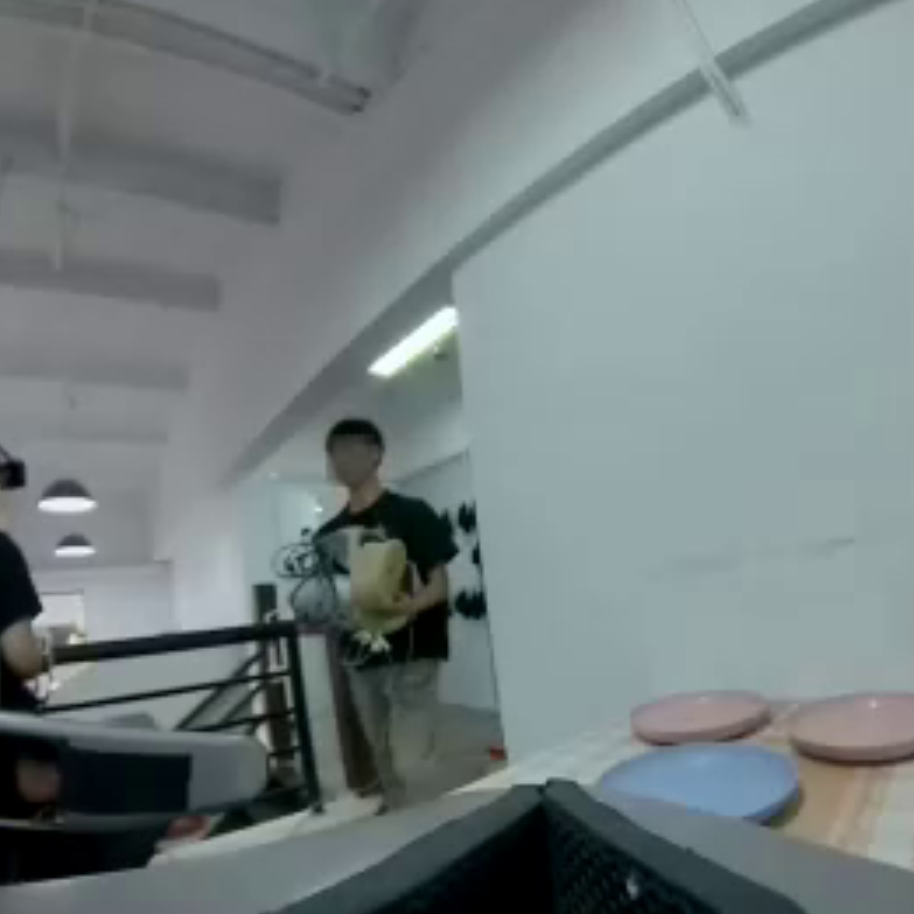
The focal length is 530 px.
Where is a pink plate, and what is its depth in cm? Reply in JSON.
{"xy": [677, 719], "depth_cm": 94.7}
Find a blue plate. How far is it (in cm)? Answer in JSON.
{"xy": [723, 782], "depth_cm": 61.2}
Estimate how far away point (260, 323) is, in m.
3.022
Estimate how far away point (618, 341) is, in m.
1.220
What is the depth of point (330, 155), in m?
2.394
